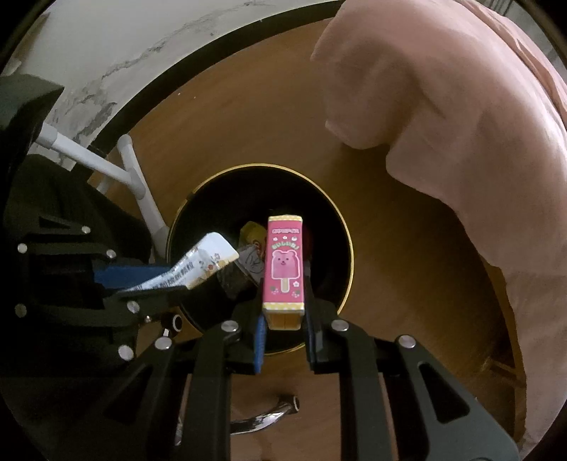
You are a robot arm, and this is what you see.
[request] Work out how far point (342,200) is from the camera's viewpoint.
A) 48.6 inches
B) 18.6 inches
C) 78.6 inches
D) 30.0 inches
[reply] B
[request] What's the 3D distance point (254,106) to point (394,315)?
A) 122.9 inches
B) 25.5 inches
C) 43.1 inches
D) 72.8 inches
[reply] B
[request] Let me know the depth of point (281,150).
A) 78.3 inches
B) 50.0 inches
C) 20.3 inches
D) 31.9 inches
[reply] C
